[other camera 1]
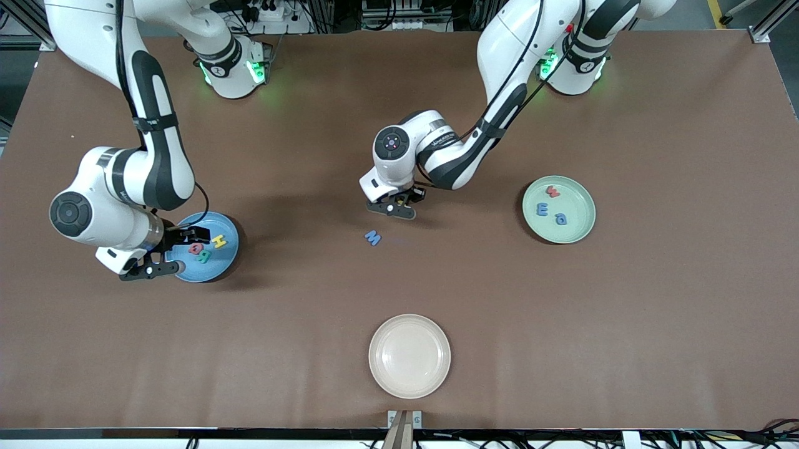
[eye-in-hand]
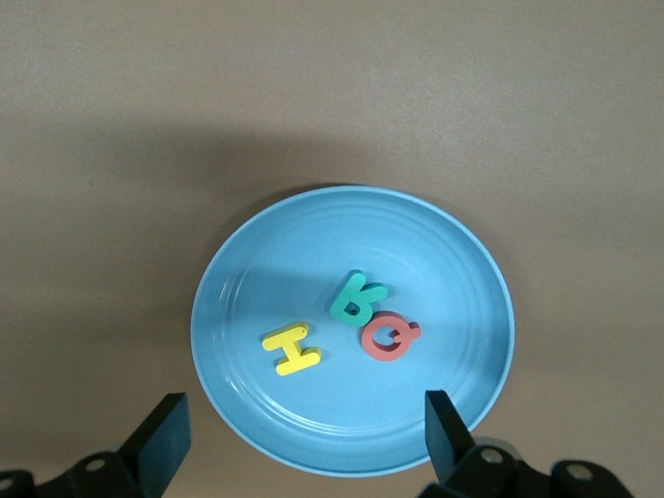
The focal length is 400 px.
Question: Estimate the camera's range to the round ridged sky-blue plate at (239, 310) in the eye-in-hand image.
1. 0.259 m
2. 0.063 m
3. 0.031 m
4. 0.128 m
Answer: 1

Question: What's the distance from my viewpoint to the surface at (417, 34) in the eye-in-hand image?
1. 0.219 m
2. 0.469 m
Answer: 1

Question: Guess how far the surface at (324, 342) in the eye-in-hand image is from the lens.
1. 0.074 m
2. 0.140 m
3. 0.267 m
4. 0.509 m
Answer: 3

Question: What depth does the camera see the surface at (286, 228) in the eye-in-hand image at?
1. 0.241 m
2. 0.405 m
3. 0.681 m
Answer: 1

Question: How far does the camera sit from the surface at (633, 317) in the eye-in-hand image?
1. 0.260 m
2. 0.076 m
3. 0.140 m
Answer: 1

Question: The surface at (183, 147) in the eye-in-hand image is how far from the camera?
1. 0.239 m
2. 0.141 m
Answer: 1

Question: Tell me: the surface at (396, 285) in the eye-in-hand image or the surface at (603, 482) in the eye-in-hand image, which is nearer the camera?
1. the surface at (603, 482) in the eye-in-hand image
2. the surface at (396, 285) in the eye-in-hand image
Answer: 1

